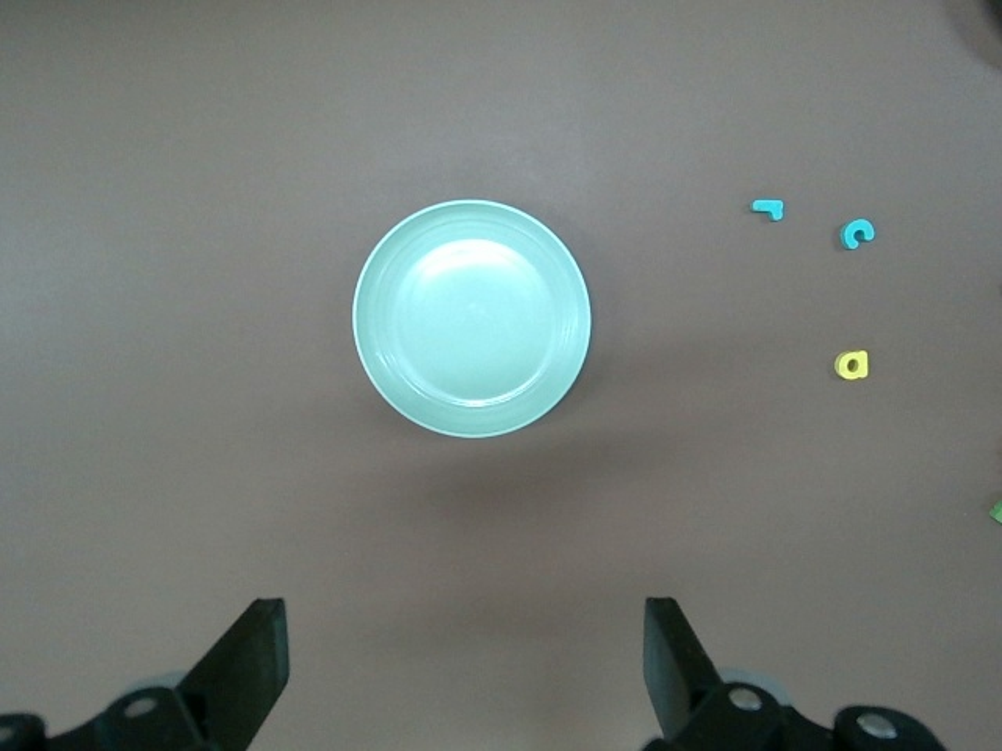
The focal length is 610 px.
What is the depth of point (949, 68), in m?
0.483
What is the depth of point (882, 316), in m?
0.522
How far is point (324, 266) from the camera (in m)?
0.521
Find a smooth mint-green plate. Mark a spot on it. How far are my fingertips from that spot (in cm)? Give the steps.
Where the fingertips would meet: pixel (467, 611), depth ≈ 16.4 cm
Smooth mint-green plate: pixel (472, 296), depth ≈ 51.8 cm
Ahead = object depth - fingertip depth = 51.8 - 16.4 = 35.4 cm
Right of the fingertips ≈ -1.9 cm
Down from the fingertips ≈ -13.5 cm
Total distance = sqrt(ahead^2 + right^2 + down^2) = sqrt(35.4^2 + (-1.9)^2 + (-13.5)^2) = 37.9 cm
